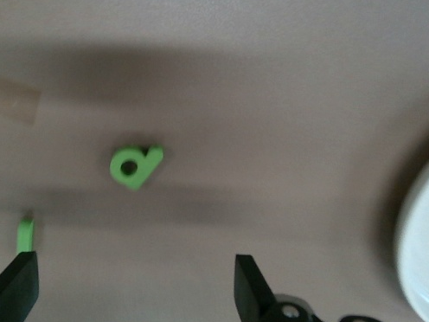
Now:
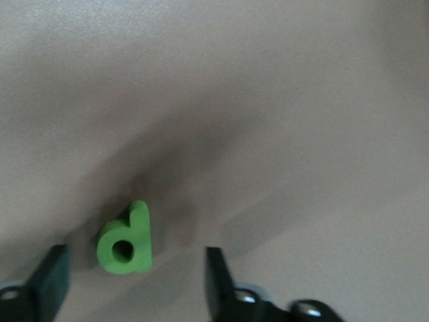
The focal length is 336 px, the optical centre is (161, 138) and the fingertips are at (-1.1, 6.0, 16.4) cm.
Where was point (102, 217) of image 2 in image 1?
[130, 138]
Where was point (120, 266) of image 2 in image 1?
[119, 175]
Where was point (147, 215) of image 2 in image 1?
[160, 158]
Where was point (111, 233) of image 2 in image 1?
[131, 153]
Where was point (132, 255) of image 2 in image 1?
[131, 174]
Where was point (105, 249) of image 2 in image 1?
[120, 160]
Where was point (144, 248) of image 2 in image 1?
[141, 176]
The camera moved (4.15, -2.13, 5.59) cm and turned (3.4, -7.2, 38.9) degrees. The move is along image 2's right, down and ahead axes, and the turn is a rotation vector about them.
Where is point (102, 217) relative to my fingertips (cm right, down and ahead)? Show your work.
Match in image 1: (130, 138)
Lens distortion: small
Without the rotation = (130, 138) rotated by (-3.4, 7.2, -38.9) degrees = (183, 162)
Parallax in x = 183 - 102 = 81 px
Pixels from centre = 183 - 161 = 22 px
Depth = (focal length * move right - pixels from centre * move ahead) / parallax = (336 * 4.15 - 22 * 5.59) / 81 = (1394.4 - 122.98) / 81 = 1271.42 / 81 = 15.7 cm
Right of the camera = (x - centre x) * depth / focal length = (102 - 161) * 15.7 / 336 = -2.8 cm
Down from the camera = (y - centre y) * depth / focal length = (217 - 138) * 15.7 / 336 = 3.7 cm
From the fingertips = (right, down, depth) - fingertips = (-2.8, 3.7, 15.7) - (-1.1, 6.0, 16.4) = (-1.7, -2.3, -0.7) cm
Would closing now pinch that exact spot? no
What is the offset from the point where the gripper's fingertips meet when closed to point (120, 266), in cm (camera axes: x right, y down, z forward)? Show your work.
Match in image 1: (119, 175)
Lens distortion: small
Without the rotation = (119, 175) rotated by (-3.4, 7.2, -38.9) degrees = (197, 198)
Parallax in x = 197 - 120 = 77 px
Pixels from centre = 197 - 161 = 36 px
Depth = (focal length * move right - pixels from centre * move ahead) / parallax = (336 * 4.15 - 36 * 5.59) / 77 = (1394.4 - 201.24) / 77 = 1193.16 / 77 = 15.5 cm
Right of the camera = (x - centre x) * depth / focal length = (120 - 161) * 15.5 / 336 = -1.9 cm
Down from the camera = (y - centre y) * depth / focal length = (266 - 138) * 15.5 / 336 = 5.9 cm
From the fingertips = (right, down, depth) - fingertips = (-1.9, 5.9, 15.5) - (-1.1, 6.0, 16.4) = (-0.8, -0.1, -0.9) cm
Would closing now pinch that exact spot? yes
